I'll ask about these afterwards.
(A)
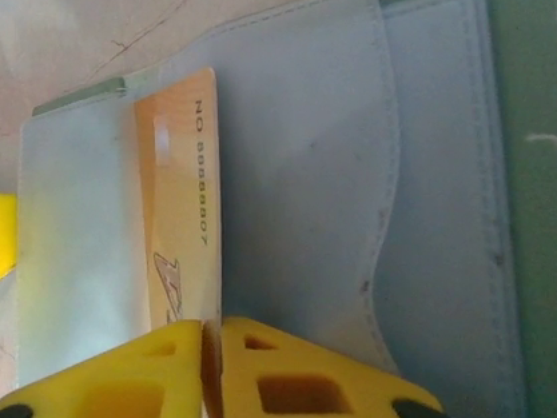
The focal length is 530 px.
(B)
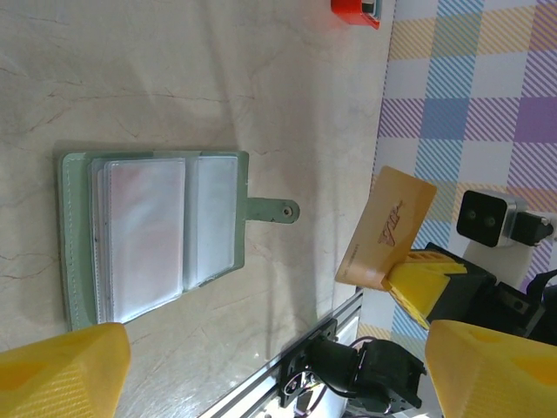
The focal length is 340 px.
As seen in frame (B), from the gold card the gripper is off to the left.
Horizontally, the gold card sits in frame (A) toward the left.
